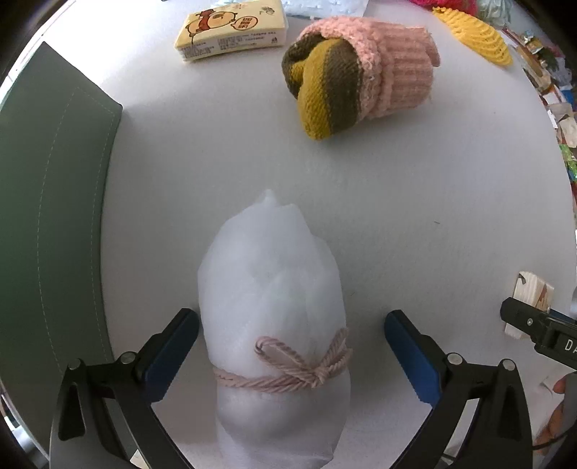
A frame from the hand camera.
Find the real distance, not the image one, between the rolled pink-and-mustard knit at pixel (360, 72) and the white felt-covered table at pixel (224, 152). Answer in centimeters.
=> 7.4 cm
Find the real distance, not the image one, between point (405, 398) and point (347, 204). Answer in centimeters.
=> 12.4 cm
Find the real distance, not the image one, between point (373, 163) and point (388, 113). Answer in centimeters.
=> 2.9 cm
Find the real distance, not the image one, between point (121, 257) and point (246, 354). Answer in centimeters.
=> 9.6 cm
Depth estimate for point (373, 163), please. Answer in centimeters.
=> 10.2 cm
